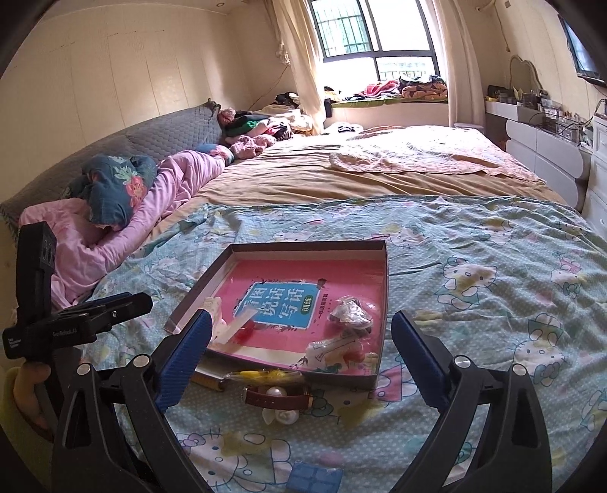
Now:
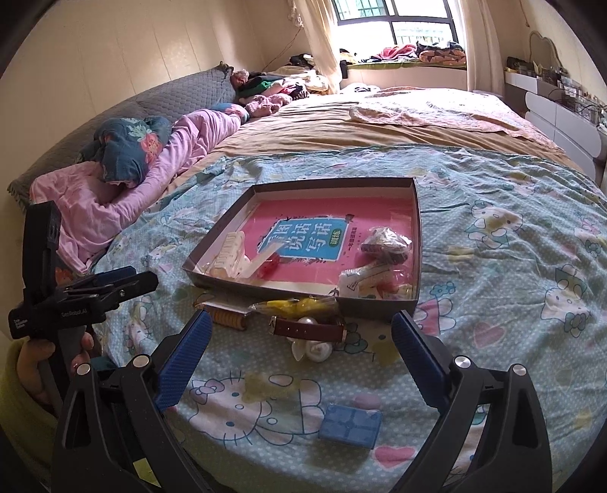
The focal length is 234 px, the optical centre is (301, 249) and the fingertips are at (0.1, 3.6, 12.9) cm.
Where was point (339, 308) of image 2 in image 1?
[306, 379]
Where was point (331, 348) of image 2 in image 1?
[297, 414]
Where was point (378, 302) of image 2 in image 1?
[340, 376]
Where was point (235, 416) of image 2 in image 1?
[215, 466]
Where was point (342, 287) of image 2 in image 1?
[310, 357]
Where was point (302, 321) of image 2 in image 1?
[270, 393]
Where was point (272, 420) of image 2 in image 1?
[248, 471]
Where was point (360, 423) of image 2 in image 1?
[321, 478]
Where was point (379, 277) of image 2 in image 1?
[346, 348]
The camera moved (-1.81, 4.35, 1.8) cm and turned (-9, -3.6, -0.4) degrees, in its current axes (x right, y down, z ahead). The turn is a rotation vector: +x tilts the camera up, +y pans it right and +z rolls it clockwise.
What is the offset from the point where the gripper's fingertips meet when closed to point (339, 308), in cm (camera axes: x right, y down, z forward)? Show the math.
Same point in image 1: (306, 379)
Lens distortion: too large to triangulate
Estimated depth ≈ 21.3 cm
Right of the camera ≈ 3.6 cm
Down from the camera ≈ 5.5 cm
Offset = (right, down, depth) − fingertips = (3.6, 5.5, 21.3) − (0.1, 3.6, 12.9) = (3.5, 1.9, 8.4) cm
Between the fingers? no
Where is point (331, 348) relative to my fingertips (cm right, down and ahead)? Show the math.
Same point in image 1: (297, 414)
Lens distortion: too large to triangulate
Estimated depth ≈ 19.2 cm
Right of the camera ≈ 2.6 cm
Down from the camera ≈ 8.7 cm
Offset = (right, down, depth) − fingertips = (2.6, 8.7, 19.2) − (0.1, 3.6, 12.9) = (2.5, 5.1, 6.3) cm
Between the fingers? no
